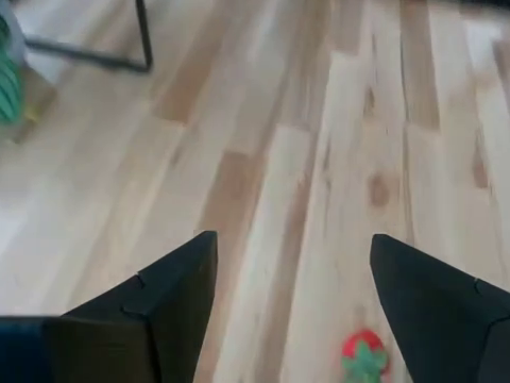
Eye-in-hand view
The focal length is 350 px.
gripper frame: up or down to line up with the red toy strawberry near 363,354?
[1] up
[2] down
[2]

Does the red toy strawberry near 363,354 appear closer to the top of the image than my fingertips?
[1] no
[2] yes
[1]

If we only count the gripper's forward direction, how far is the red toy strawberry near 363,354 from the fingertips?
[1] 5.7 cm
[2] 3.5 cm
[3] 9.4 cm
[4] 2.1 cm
[3]

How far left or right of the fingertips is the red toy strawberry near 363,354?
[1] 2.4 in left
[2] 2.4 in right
[2]

